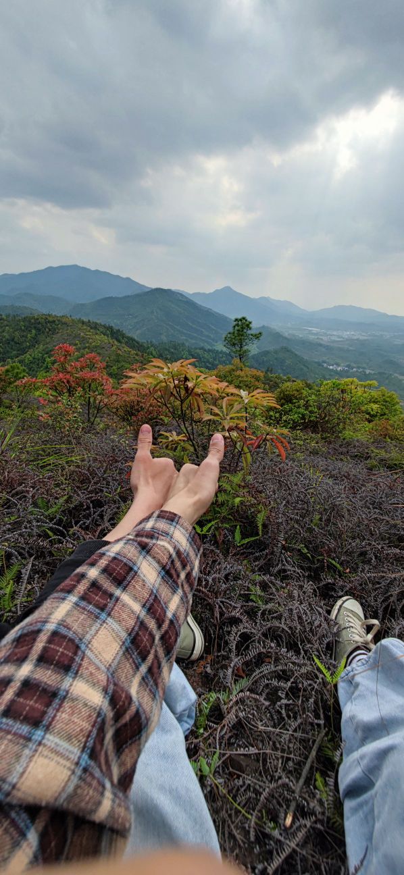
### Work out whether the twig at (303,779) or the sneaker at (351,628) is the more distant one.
I'd go with the sneaker.

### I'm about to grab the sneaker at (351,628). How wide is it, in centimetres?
10.9 cm, roughly.

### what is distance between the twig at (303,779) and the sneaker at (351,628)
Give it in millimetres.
Close to 379 mm.

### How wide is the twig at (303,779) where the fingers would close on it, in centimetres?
About 1.0 cm, judging by the image.

